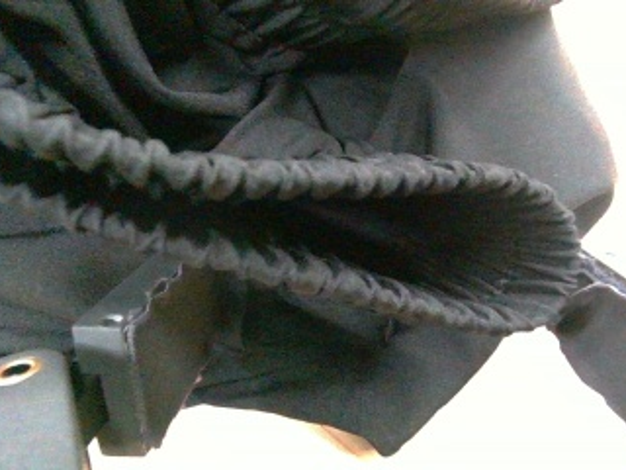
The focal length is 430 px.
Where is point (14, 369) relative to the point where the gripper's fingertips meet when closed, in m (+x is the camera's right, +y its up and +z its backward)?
(-0.061, -0.011, 0.046)

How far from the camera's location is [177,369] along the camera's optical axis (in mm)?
79

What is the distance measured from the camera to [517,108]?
0.09 metres

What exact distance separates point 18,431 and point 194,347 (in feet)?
0.11

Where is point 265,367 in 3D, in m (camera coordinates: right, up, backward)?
(-0.010, -0.029, -0.095)

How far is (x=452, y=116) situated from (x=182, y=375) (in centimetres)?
7.7

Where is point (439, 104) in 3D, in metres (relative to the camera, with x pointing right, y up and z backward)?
(0.028, 0.029, -0.091)

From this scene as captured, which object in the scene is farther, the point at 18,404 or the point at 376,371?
the point at 376,371

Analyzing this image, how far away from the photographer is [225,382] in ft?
0.32

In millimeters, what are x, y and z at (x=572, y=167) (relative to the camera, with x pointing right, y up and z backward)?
(57, 15, -88)

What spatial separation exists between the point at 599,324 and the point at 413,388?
38 millimetres

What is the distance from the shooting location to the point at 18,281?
0.279ft

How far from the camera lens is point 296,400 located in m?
0.09

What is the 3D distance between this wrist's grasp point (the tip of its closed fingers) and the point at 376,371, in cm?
2.9

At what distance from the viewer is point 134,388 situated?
6.7cm

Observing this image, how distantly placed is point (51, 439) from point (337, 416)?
5.4cm

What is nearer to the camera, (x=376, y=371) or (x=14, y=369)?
(x=14, y=369)

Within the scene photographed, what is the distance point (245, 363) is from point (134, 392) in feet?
0.10

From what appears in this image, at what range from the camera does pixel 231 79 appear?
0.300 feet

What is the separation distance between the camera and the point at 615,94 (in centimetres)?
14.6

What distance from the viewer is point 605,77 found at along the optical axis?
0.15 m
